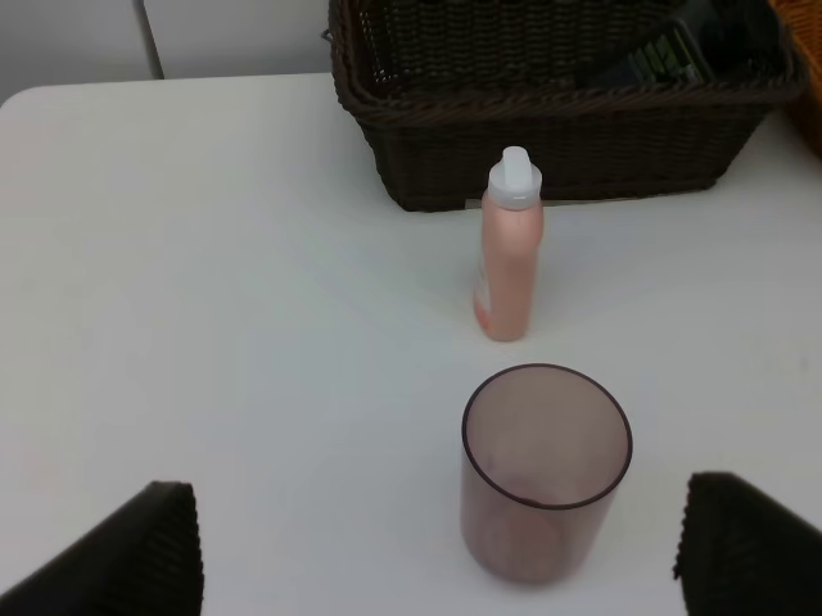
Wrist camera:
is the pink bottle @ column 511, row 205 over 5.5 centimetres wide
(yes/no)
No
